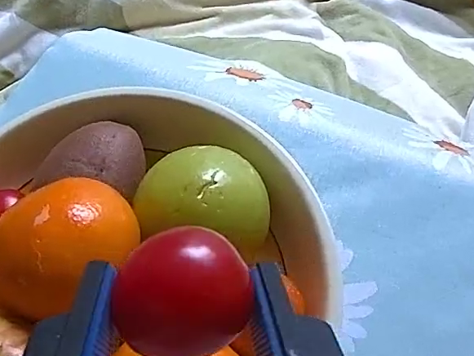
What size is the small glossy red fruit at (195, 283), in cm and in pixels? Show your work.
Physical size ≈ 3.4 cm
Edge pixels: (131, 348), (232, 247)
Size in pixels = √((232 − 131)² + (348 − 247)²) = 143 px
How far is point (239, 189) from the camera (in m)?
0.190
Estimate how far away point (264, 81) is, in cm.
29.9
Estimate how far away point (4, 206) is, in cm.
22.6
